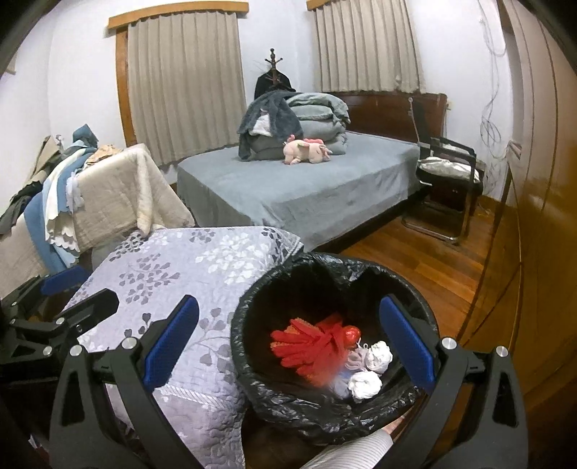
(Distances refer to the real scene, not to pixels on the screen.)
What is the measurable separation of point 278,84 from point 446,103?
209.1cm

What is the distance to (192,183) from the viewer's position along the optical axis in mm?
1556

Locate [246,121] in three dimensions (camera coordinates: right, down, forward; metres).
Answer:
(-0.325, -0.853, 1.466)

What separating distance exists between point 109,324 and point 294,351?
1.359 feet

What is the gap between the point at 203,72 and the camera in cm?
199.5

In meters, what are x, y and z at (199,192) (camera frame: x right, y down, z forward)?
(-0.641, -0.312, 1.453)

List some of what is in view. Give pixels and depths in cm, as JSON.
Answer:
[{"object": "black bag liner", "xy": [245, 346], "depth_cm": 28.8}, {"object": "pink plush toy", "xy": [307, 149], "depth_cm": 131.2}, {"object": "small red ball", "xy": [352, 334], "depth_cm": 41.3}, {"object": "grey floral cloth", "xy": [188, 267], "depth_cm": 50.7}]

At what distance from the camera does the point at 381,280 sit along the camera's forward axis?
1.337 feet

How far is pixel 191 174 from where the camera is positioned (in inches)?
61.73

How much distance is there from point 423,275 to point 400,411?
105.6 cm

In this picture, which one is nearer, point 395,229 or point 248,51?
point 395,229

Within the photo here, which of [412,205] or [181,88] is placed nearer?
[412,205]

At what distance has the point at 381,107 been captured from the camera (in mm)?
2049

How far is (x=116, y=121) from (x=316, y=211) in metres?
2.53

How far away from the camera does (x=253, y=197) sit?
923 millimetres

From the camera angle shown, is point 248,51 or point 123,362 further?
point 248,51

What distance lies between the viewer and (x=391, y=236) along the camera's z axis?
1391 mm

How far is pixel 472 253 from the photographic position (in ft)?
3.69
